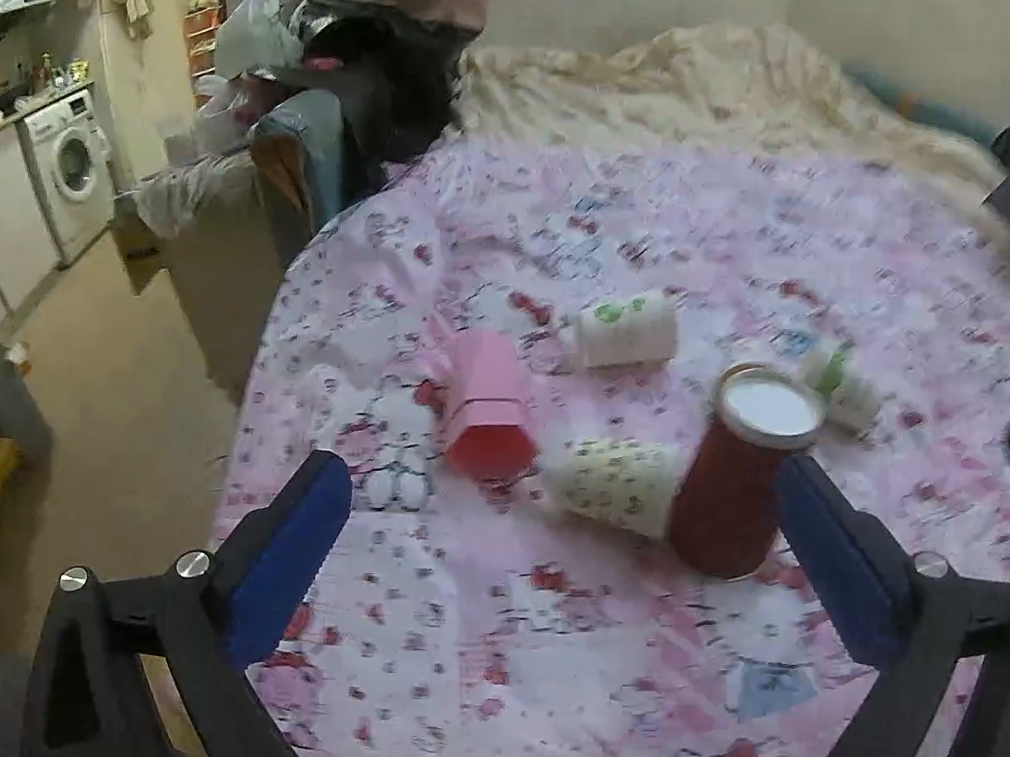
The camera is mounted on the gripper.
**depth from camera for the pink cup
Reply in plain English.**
From where the picture was taken, the pink cup is about 338 millimetres away.

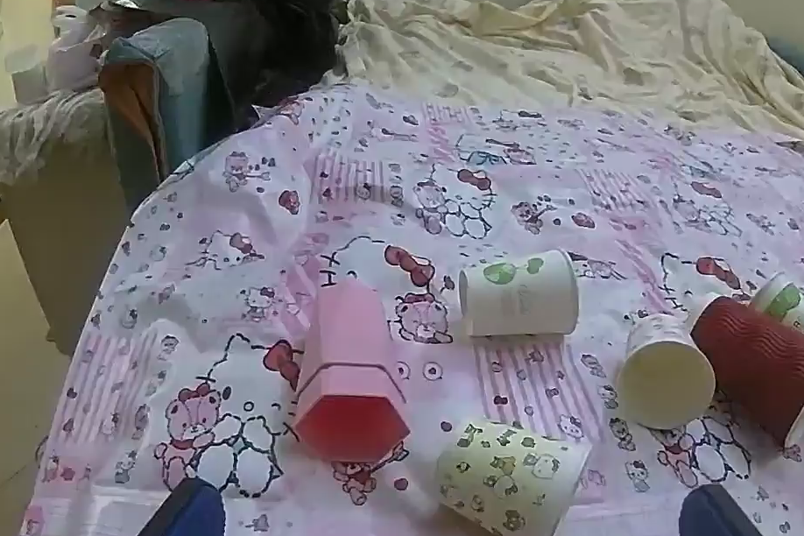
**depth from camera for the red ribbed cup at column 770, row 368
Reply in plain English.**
From where the picture was taken, the red ribbed cup at column 770, row 368 is about 350 millimetres away.

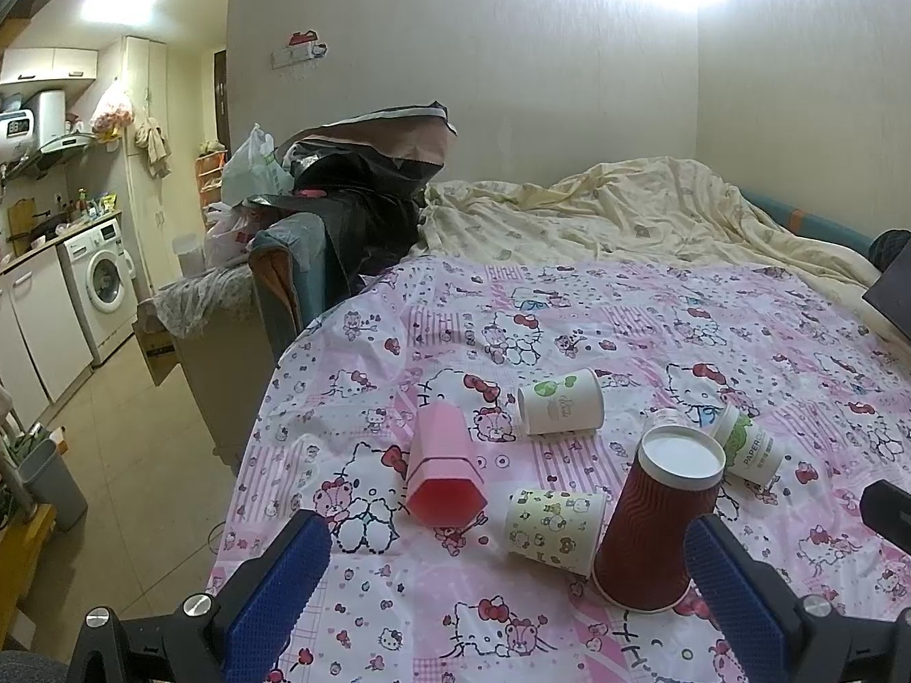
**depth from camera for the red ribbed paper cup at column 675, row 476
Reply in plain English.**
From where the picture was taken, the red ribbed paper cup at column 675, row 476 is about 234 millimetres away.

